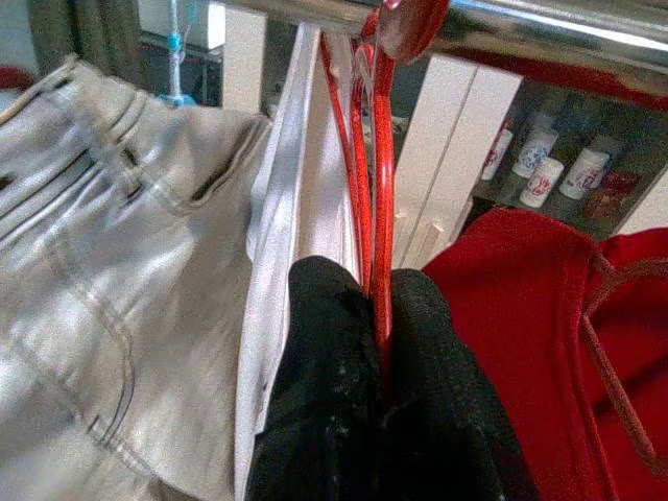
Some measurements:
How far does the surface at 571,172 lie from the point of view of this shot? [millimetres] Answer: 762 millimetres
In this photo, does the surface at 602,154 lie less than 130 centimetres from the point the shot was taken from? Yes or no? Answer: yes
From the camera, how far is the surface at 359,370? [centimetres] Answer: 6.2 centimetres
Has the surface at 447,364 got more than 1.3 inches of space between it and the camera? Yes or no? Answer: yes
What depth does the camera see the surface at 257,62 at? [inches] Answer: 24.1 inches
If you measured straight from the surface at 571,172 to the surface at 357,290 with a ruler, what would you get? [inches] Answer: 32.2 inches
